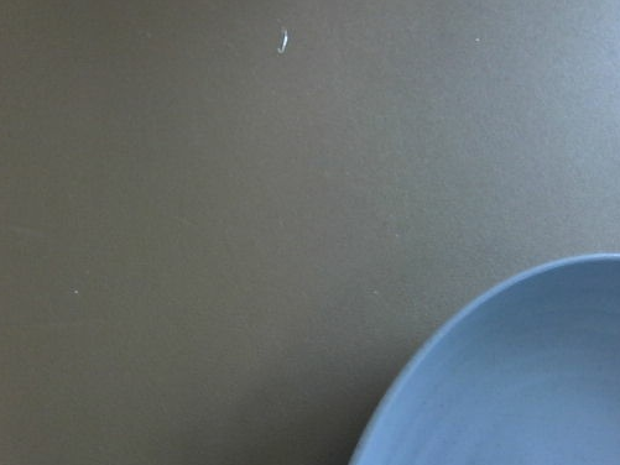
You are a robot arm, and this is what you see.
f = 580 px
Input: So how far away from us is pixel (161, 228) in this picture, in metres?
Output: 0.179 metres
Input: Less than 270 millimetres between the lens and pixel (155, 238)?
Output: yes
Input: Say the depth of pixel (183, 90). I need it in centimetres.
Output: 19.4 centimetres
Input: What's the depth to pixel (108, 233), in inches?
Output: 6.8 inches
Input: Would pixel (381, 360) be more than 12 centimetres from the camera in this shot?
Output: yes
